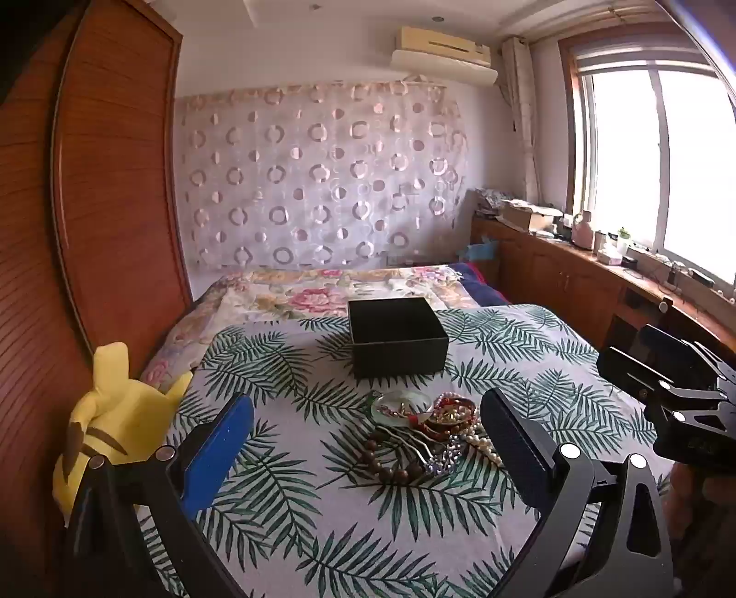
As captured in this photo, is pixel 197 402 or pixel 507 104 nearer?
pixel 197 402

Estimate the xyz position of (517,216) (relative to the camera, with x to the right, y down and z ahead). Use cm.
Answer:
(104.7, -67.7, 170.1)

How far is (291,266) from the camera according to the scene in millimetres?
2198

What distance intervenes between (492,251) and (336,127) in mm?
1494

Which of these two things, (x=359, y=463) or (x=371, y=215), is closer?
(x=359, y=463)

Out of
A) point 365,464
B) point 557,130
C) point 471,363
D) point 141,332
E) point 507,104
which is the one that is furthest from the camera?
point 507,104

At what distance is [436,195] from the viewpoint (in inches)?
82.88

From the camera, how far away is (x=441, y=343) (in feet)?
1.174

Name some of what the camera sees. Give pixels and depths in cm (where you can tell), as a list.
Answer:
- wooden wardrobe (92, 207)
- yellow plush toy (111, 414)
- brown wooden bead bracelet (389, 467)
- clear bangle (401, 405)
- floral-covered bed (331, 288): 139.1 cm
- open black box (397, 336)

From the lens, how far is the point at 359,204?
2.080m

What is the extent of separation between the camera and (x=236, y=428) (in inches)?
3.58

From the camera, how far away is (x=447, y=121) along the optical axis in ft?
6.033

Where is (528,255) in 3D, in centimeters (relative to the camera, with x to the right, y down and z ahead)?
(105.5, -38.1, 161.7)

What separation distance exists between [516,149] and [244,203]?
2242 millimetres

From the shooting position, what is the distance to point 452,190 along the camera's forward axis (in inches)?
82.76

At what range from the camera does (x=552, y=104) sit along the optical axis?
4.496 ft

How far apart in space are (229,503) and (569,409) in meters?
0.417

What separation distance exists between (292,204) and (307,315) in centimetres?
124.9
